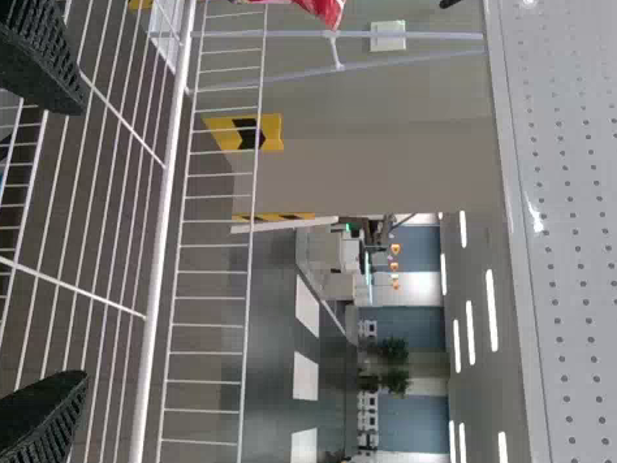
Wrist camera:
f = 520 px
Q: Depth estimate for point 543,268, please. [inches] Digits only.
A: 18.2
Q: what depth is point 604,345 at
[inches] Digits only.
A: 17.1
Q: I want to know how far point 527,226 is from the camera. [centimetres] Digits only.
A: 47.6
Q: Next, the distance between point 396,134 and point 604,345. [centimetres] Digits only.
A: 133.8
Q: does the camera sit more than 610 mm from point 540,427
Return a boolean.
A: False
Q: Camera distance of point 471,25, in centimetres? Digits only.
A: 174.0
